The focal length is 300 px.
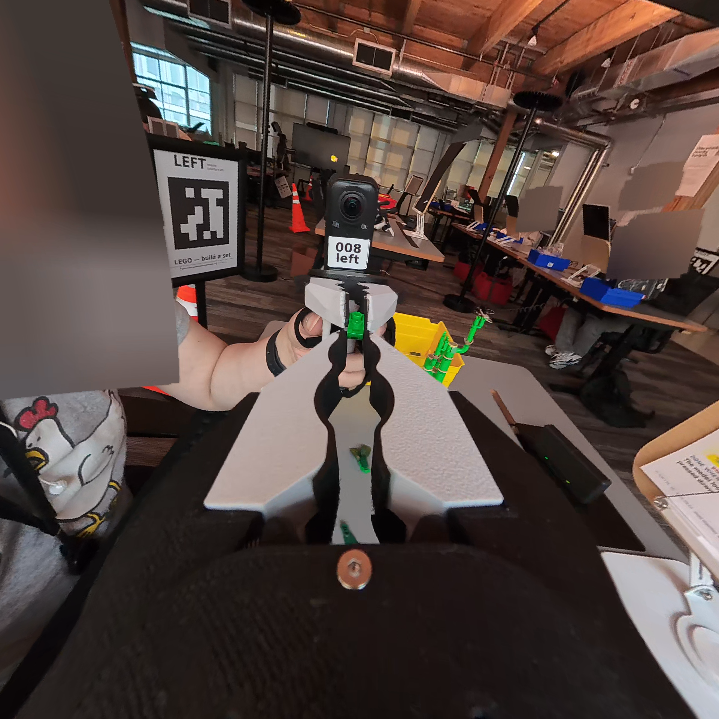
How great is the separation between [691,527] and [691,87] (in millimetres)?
7367

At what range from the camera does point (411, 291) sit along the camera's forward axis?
3.74 m

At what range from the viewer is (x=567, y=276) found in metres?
2.54

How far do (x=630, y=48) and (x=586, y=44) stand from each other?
55.6 centimetres

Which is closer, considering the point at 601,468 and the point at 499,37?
the point at 601,468

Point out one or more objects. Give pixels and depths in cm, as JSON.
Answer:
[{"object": "grey table", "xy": [482, 384], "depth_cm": 76.9}, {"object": "white tray", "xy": [661, 630], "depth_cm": 35.9}, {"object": "green bamboo model", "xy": [445, 353], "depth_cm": 49.1}, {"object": "yellow bin", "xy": [411, 334], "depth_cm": 80.6}]

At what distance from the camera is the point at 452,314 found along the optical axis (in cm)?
334.4

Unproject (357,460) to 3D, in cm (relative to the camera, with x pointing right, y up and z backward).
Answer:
(-0.3, -16.0, -48.0)

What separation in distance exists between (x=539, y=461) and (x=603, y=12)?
21.221 ft

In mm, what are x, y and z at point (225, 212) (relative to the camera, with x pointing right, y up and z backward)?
(-340, 373, -766)

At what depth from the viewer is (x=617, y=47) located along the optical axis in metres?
4.28

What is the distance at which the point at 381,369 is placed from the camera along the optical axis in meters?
0.11

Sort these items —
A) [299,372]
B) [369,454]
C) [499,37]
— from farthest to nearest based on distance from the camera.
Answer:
1. [499,37]
2. [369,454]
3. [299,372]

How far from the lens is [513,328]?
3235 mm

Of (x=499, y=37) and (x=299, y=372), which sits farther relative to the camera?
(x=499, y=37)

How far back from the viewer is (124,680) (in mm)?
39

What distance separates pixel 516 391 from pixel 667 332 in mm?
2494

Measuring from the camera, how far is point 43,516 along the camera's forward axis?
0.876 ft
